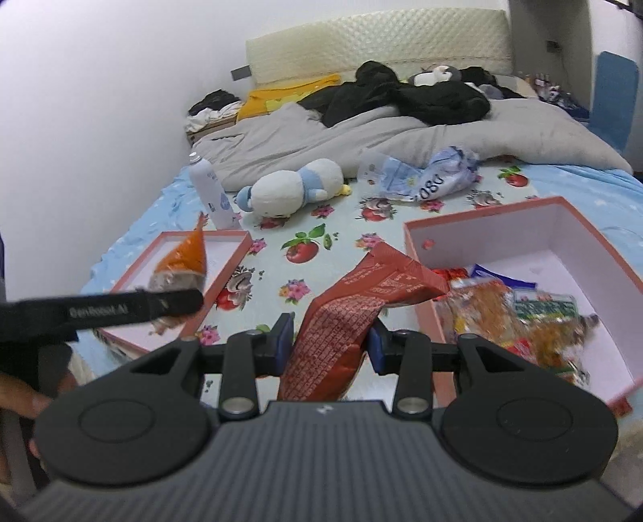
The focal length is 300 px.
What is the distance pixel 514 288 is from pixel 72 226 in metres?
1.647

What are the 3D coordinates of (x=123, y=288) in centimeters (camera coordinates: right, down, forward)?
(-51.5, 10.1, 62.6)

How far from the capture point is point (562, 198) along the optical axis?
38.9 cm

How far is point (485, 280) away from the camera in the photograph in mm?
394

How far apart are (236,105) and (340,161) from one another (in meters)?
1.568

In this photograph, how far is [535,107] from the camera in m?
0.853

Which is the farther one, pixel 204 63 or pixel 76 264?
pixel 204 63

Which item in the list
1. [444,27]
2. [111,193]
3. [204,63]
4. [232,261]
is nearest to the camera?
[232,261]

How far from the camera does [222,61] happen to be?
186.3 cm

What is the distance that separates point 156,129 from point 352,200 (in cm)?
154.9

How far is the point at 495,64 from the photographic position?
1.449 m

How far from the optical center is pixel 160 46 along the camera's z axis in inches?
56.48

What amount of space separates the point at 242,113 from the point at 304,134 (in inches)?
39.62

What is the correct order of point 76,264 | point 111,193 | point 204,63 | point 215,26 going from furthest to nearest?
point 204,63 → point 215,26 → point 111,193 → point 76,264

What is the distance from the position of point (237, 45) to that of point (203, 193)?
183.8 centimetres

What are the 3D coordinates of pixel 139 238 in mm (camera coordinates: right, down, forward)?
(-613, -33, 839)

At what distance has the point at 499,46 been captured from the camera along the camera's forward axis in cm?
137.0

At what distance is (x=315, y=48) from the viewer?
5.464 ft

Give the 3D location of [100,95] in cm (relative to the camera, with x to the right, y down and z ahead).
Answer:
(-121.3, -81.8, 108.7)

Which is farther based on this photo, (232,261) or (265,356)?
(232,261)

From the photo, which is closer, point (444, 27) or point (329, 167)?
point (329, 167)

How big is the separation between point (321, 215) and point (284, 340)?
1.985ft

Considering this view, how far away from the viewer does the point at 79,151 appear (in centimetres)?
103.4
